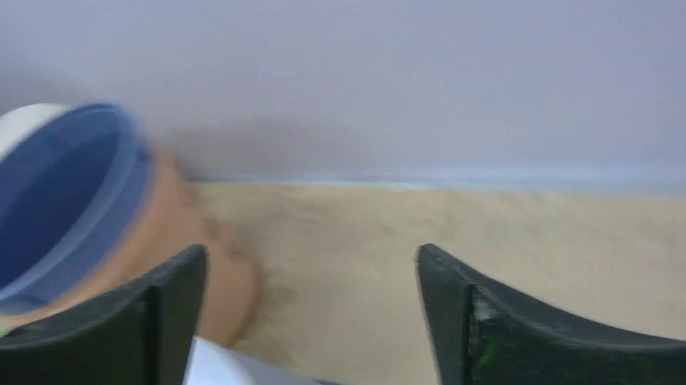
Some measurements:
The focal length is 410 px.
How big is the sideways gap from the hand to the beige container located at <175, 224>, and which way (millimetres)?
149 mm left
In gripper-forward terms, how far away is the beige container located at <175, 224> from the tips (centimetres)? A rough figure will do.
18 cm
